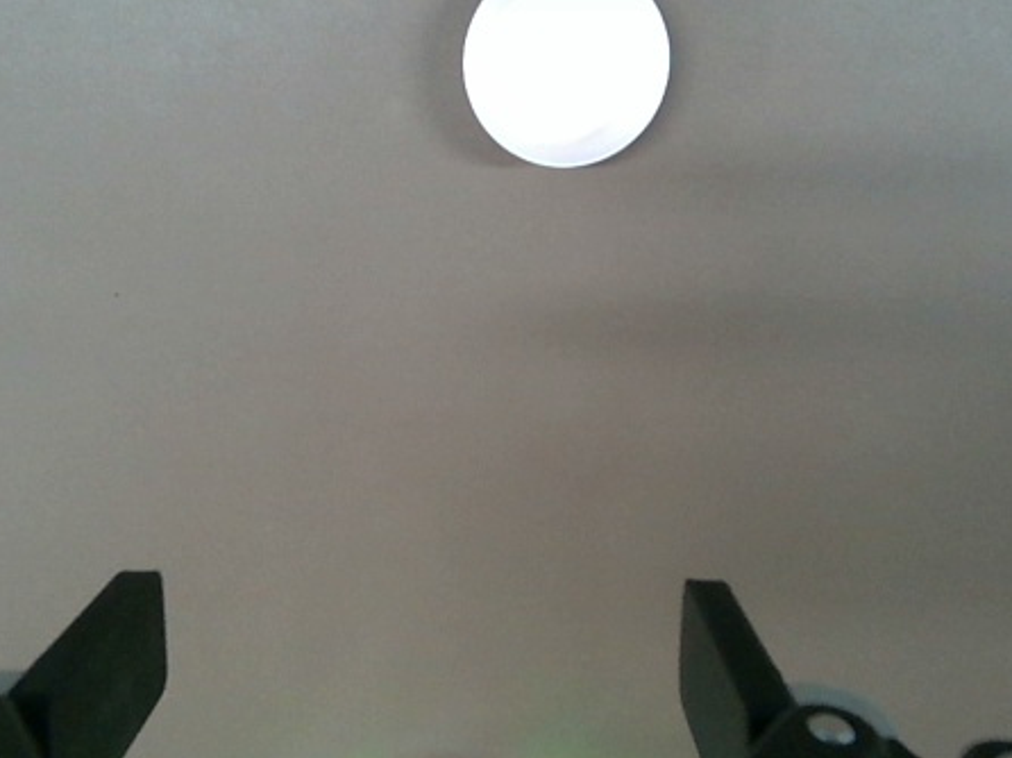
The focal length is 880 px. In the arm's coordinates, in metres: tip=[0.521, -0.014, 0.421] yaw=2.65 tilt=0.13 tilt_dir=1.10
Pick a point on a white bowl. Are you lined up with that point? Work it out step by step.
White bowl: at (566, 55)
Going straight down, the gripper lands at: (460, 250)
Error right in the picture ≈ 0.069 m
Error up in the picture ≈ 0.122 m
Picture right, in the arm's axes = (cos(yaw), sin(yaw)) = (cos(2.65), sin(2.65)) = (-0.882, 0.472)
Picture up, in the arm's axes = (-sin(yaw), cos(yaw)) = (-0.472, -0.882)
Move = error right * picture right + error up * picture up = 0.069 * (-0.882, 0.472) + 0.122 * (-0.472, -0.882) = (-0.118, -0.075) m
New position = tip + move = (0.521, -0.014) + (-0.118, -0.075) = (0.403, -0.089) m
Length of the move = sqrt((-0.118)^2 + (-0.075)^2) = 0.140 m
Lined up (within 0.02 m)? 0.140 >= 0.02, so no
